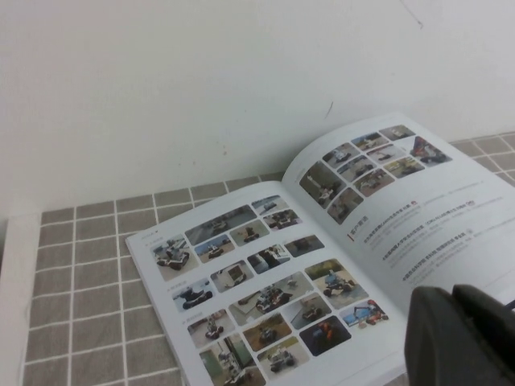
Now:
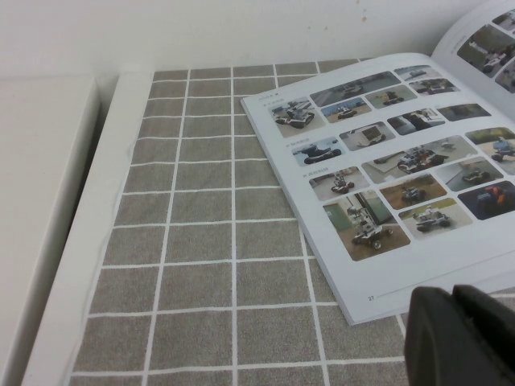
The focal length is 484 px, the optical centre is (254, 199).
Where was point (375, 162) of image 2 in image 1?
[239, 303]
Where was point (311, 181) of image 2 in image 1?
[188, 328]
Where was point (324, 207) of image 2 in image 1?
[200, 354]
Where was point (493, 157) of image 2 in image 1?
[325, 292]
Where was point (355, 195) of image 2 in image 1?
[224, 340]
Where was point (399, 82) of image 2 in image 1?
[255, 217]
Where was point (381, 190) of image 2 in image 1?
[244, 333]
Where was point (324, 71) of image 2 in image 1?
[196, 203]
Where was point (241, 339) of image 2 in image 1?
out of view
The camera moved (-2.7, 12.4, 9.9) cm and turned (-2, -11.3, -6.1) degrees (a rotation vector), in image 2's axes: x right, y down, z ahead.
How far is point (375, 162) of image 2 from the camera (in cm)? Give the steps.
Same point in image 1: (239, 303)
Lens distortion: small
With the camera's turn undone = (239, 303) rotated by (2, 11.3, 6.1) degrees = (325, 289)
Disparity in y = 289 − 162 = 127 px
Pixels from centre = 289 − 199 = 90 px
Depth = (focal length × move down − pixels from centre × move ahead) ÷ disparity = (484 × 12.4 − 90 × 9.9) ÷ 127 = (6001.6 − 891) ÷ 127 = 5110.6 ÷ 127 = 40.2 cm
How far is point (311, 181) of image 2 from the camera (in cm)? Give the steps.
Same point in image 1: (188, 328)
Lens distortion: small
With the camera's turn undone = (188, 328) rotated by (2, 11.3, 6.1) degrees = (272, 306)
Disparity in y = 306 − 181 = 125 px
Pixels from centre = 306 − 199 = 107 px
Depth = (focal length × move down − pixels from centre × move ahead) ÷ disparity = (484 × 12.4 − 107 × 9.9) ÷ 125 = (6001.6 − 1059.3) ÷ 125 = 4942.3 ÷ 125 = 39.5 cm
